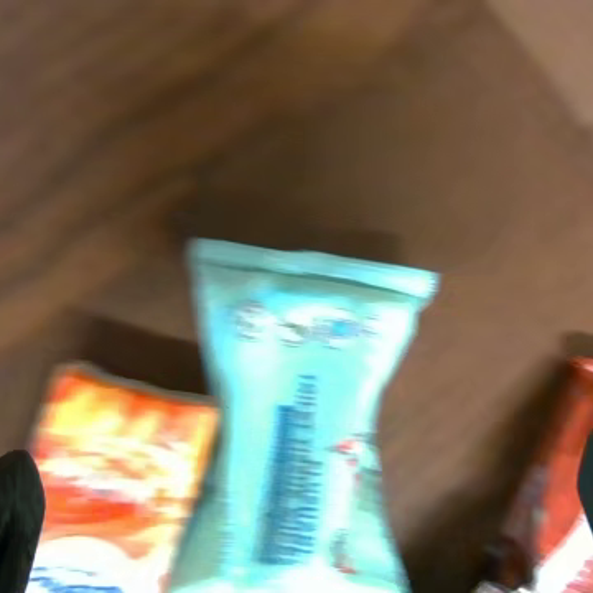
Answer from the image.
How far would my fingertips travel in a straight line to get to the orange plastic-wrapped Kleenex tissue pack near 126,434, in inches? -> Distance is 3.5 inches.
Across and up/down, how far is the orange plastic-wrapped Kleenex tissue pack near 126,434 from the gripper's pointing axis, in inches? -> Shift 2.1 inches to the left and 1.5 inches down.
